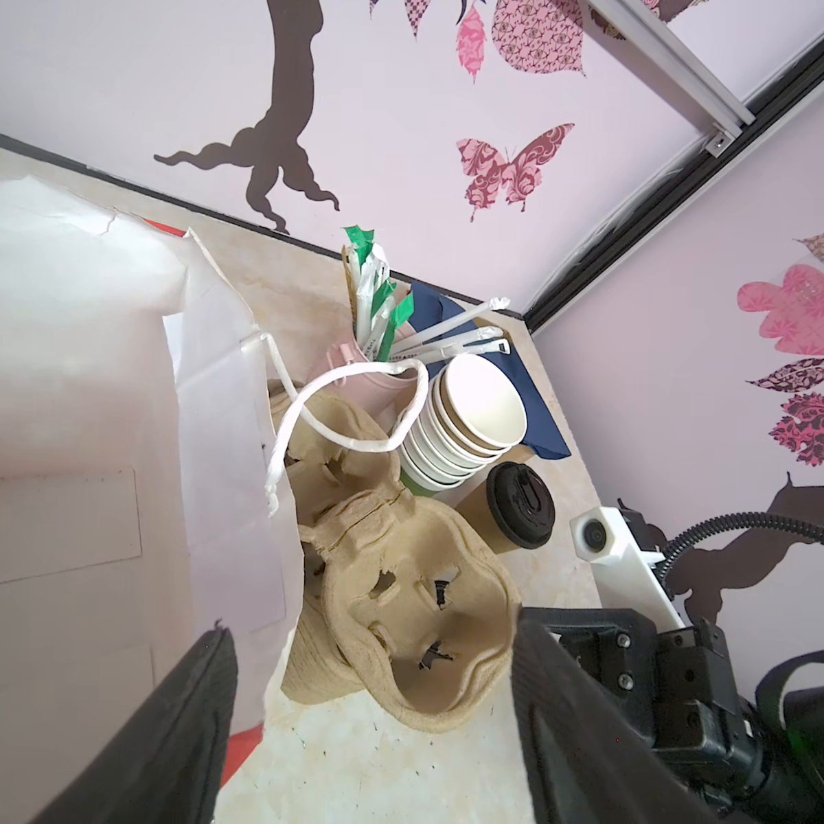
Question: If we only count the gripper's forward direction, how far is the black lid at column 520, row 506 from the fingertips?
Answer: approx. 32.2 cm

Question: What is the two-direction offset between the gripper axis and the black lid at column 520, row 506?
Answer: right by 16.2 cm; down by 22.9 cm

